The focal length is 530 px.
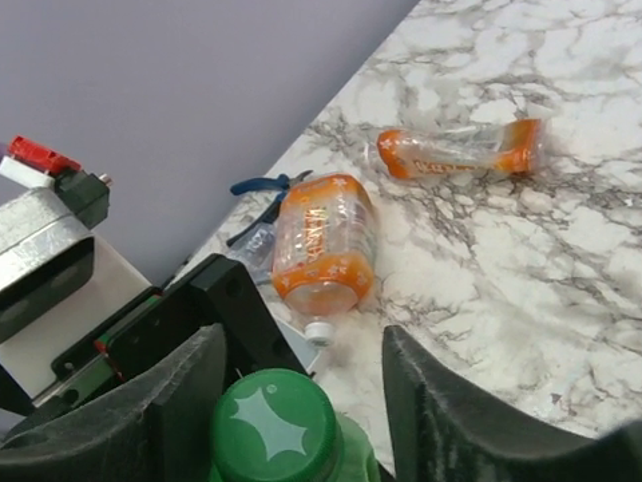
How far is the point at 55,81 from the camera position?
24.59 inches

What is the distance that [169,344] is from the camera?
8.02 inches

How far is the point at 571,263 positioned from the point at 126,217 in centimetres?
57.1

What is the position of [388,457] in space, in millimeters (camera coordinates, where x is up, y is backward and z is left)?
(-39, -92, -12)

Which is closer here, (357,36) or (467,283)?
(467,283)

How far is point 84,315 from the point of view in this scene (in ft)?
0.651

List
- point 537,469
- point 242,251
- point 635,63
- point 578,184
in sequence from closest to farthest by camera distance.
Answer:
point 537,469
point 578,184
point 635,63
point 242,251

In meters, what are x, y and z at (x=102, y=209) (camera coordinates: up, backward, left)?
(0.011, -0.180, 0.075)

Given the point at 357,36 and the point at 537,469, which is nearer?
the point at 537,469

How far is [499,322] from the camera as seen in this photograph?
1.564 ft

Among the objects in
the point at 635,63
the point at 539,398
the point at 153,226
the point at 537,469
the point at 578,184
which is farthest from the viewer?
the point at 153,226

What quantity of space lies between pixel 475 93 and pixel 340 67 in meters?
0.268

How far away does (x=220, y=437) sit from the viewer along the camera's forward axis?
11.7 centimetres

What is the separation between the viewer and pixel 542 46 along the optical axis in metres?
0.645

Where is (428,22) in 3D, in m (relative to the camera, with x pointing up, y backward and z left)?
(0.324, -0.792, -0.160)

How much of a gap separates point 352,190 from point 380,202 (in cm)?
7.2

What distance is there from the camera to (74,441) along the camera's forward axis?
0.072m

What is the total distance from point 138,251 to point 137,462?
0.743m

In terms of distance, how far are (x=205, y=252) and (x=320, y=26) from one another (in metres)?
0.380

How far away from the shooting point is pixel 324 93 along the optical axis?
0.852m

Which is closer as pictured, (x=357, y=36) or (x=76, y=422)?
(x=76, y=422)

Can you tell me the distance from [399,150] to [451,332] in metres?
0.210

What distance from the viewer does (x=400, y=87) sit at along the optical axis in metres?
0.741
